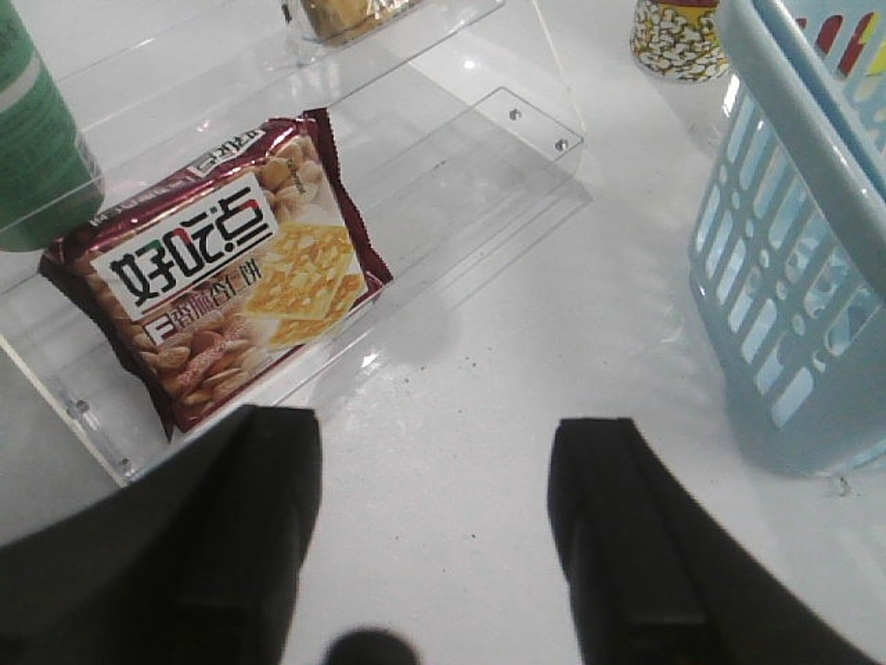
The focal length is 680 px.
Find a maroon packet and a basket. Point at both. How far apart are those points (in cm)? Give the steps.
Maroon packet: at (238, 259), depth ~ 32.6 cm
Basket: at (789, 238), depth ~ 30.3 cm
Difference in the image plane ~ 25.2 cm
Depth difference = 32.6 - 30.3 = 2.3 cm
Total distance = sqrt(difference in the image plane**2 + depth difference**2) = sqrt(25.2**2 + 2.3**2) = 25.3 cm
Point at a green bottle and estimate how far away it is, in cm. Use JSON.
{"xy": [50, 183], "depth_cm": 29.6}
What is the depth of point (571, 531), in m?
0.098
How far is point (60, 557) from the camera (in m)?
0.070
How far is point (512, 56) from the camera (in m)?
0.569
